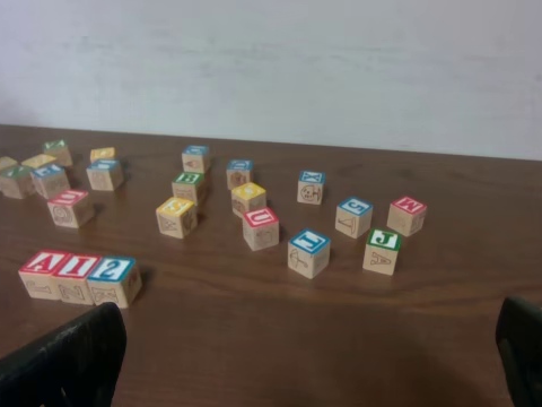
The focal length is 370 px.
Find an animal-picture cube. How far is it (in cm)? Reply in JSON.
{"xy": [407, 209], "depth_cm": 40.1}
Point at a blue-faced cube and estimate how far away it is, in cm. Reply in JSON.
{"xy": [312, 180], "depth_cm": 45.0}
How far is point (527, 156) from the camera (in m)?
0.602
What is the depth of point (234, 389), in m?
0.253
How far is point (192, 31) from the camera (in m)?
0.549
